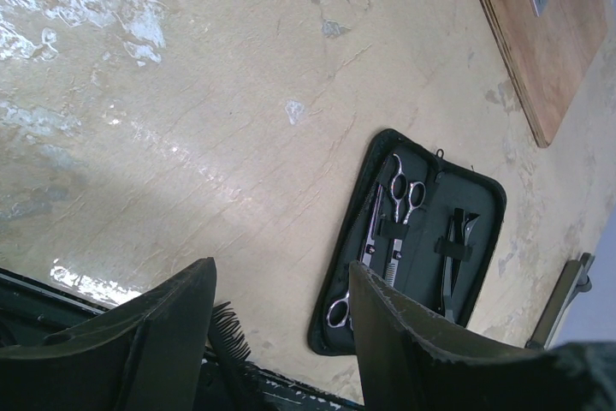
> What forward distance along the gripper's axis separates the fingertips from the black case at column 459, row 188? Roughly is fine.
19 cm
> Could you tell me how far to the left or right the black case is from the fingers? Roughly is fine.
right: 18 cm
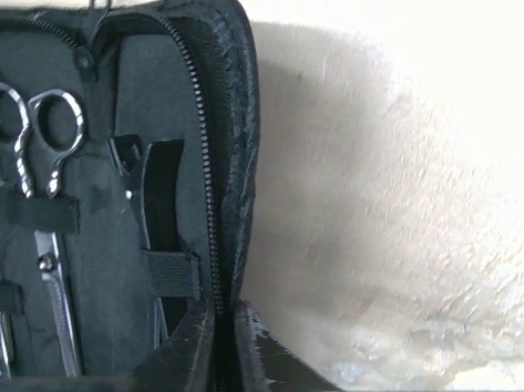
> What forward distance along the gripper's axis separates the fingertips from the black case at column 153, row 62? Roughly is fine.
8 cm
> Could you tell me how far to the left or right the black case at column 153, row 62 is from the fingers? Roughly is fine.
left: 3 cm
